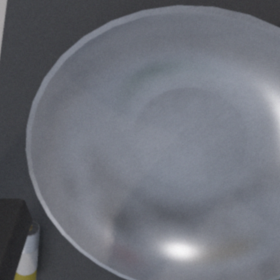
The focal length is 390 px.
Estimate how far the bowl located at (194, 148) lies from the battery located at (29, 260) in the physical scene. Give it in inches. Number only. 6.7
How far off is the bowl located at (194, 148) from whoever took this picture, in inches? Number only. 10.4
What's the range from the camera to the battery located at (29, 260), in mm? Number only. 326
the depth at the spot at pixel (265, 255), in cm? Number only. 25.9
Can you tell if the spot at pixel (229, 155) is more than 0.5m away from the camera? no
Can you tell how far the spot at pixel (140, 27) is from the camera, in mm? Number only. 205
